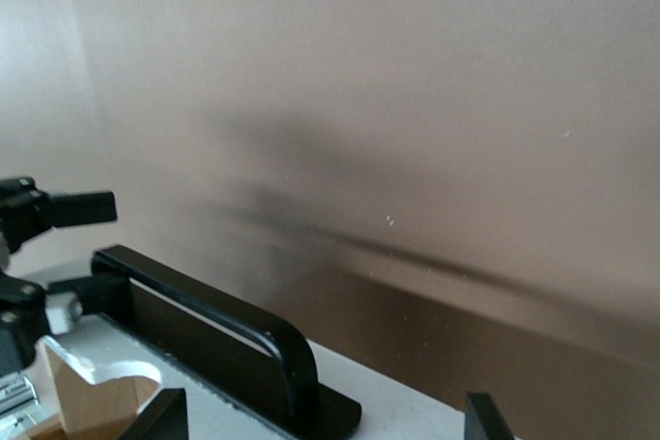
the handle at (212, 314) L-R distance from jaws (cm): left 6
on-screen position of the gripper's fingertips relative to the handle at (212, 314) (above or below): below
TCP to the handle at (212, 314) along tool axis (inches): 2
